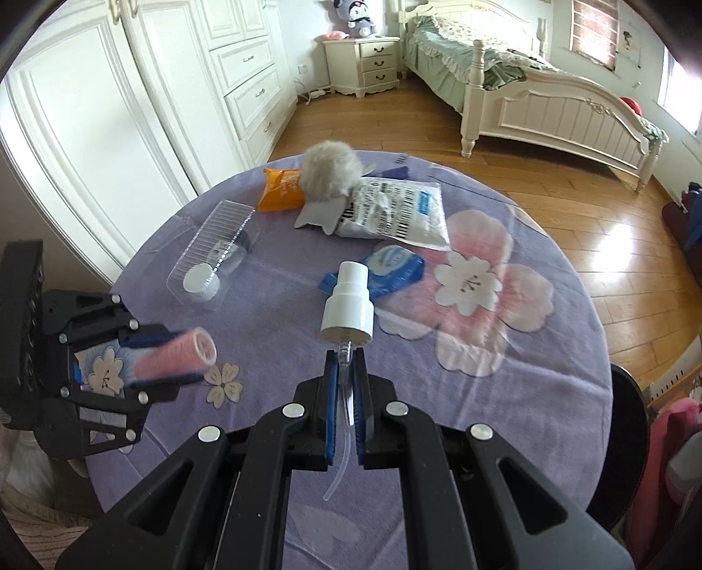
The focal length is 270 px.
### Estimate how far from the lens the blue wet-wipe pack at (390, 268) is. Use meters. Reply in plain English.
The camera is separated from the blue wet-wipe pack at (390, 268) by 0.201 m.

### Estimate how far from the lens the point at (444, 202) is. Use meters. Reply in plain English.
The camera is separated from the point at (444, 202) by 0.255 m.

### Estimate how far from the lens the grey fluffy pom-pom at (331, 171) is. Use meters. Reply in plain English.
The camera is separated from the grey fluffy pom-pom at (331, 171) by 0.231 m.

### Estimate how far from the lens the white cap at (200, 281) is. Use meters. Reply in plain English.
The camera is separated from the white cap at (200, 281) by 0.224 m.

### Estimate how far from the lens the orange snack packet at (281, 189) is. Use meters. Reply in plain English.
The camera is separated from the orange snack packet at (281, 189) by 0.266 m.

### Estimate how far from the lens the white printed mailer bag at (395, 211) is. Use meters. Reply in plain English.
The camera is separated from the white printed mailer bag at (395, 211) by 0.231 m.

